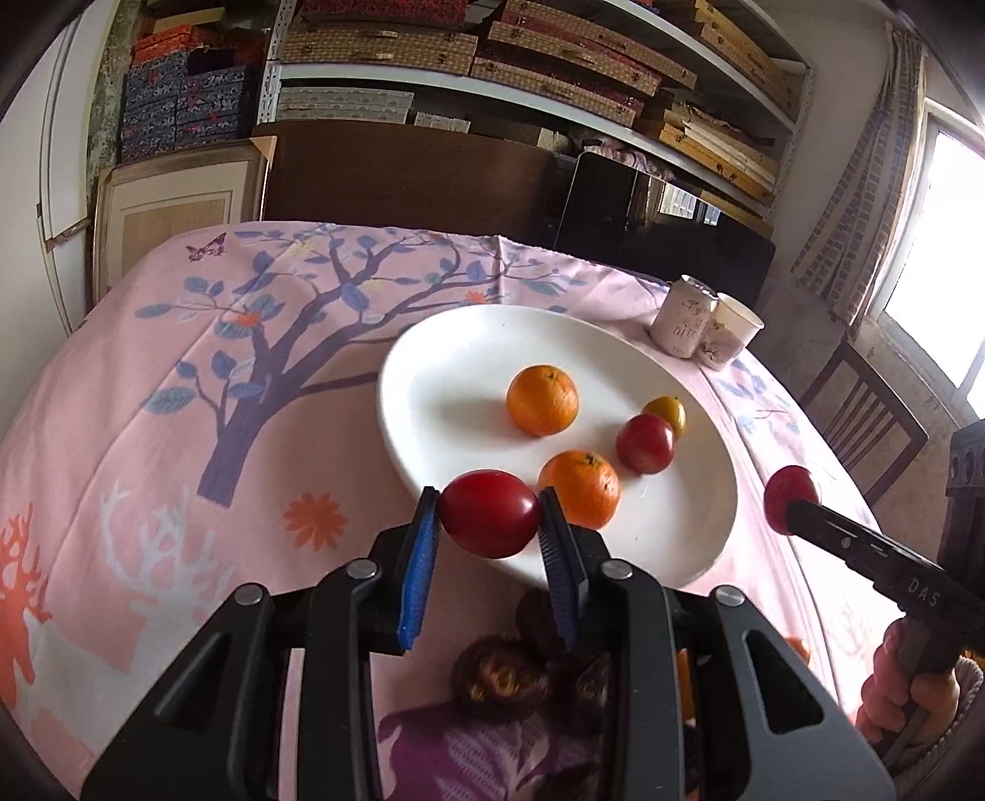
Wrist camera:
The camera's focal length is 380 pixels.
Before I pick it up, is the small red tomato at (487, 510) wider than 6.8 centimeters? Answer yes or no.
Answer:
no
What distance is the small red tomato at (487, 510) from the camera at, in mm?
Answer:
110 millimeters
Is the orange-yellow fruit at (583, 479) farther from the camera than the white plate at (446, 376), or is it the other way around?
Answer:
the white plate
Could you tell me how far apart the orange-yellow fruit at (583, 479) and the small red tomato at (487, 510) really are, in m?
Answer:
0.085 meters
